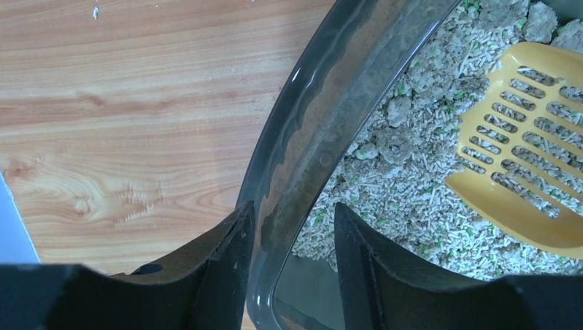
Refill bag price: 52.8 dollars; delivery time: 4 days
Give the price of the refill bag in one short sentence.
The refill bag costs 52.8 dollars.
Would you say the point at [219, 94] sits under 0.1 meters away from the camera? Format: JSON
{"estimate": false}
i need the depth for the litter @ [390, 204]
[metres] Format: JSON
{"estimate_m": 0.235}
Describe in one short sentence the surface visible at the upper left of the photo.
It is a light brown surface with a wood-grain pattern.
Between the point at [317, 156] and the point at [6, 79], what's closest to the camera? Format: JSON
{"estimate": "point at [317, 156]"}
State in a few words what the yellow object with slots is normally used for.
Sifting clumps out of cat litter
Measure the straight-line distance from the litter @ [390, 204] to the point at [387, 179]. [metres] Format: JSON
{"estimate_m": 0.020}
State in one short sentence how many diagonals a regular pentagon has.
A regular pentagon has five diagonals.
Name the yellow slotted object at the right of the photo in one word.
Scoop
